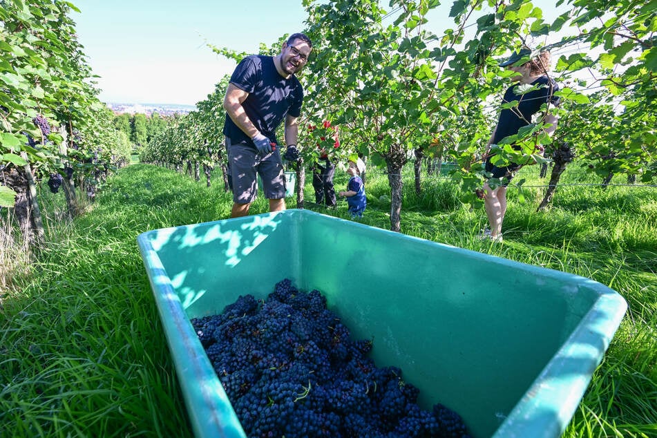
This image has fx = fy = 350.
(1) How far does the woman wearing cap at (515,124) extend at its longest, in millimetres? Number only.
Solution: 1482
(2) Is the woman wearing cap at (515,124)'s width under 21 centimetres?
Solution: Nope.
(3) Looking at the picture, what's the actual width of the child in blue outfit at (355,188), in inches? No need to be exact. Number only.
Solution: 12
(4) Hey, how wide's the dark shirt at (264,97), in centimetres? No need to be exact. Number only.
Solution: 52
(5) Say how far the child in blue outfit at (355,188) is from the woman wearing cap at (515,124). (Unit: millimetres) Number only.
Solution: 1769
